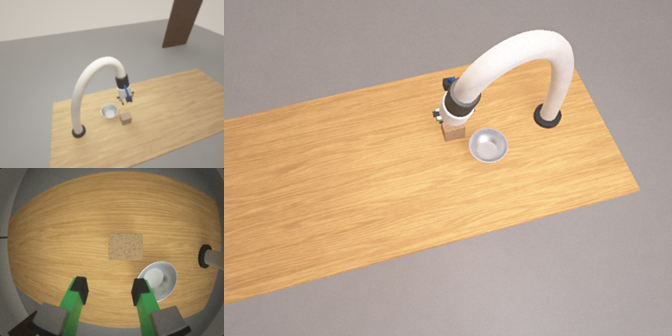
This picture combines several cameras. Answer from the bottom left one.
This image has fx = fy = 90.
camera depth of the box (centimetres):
16.4
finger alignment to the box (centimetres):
right 2.8; up 0.9
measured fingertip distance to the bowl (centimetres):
20.7
